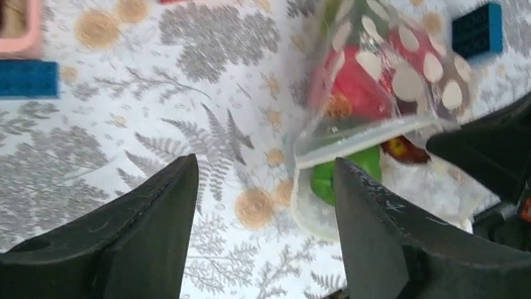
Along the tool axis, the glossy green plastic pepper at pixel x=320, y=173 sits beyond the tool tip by 11.9 cm.
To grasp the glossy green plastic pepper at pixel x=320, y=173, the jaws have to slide right.
